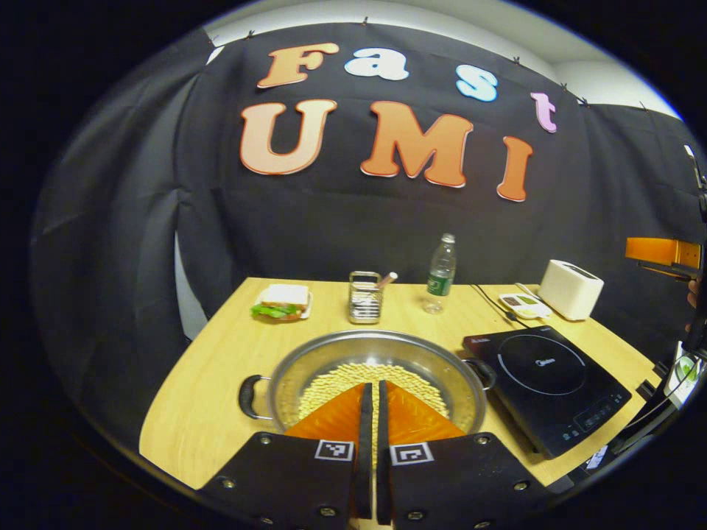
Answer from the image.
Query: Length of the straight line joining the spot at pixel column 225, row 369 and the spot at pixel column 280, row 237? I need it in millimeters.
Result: 565
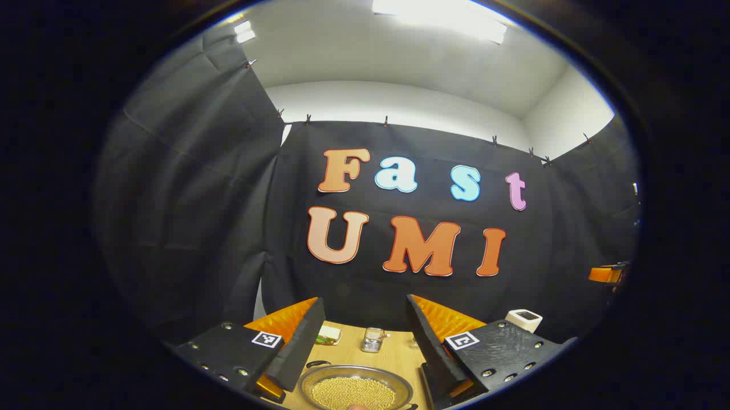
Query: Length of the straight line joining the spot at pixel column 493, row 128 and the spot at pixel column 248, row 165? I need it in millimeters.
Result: 1713
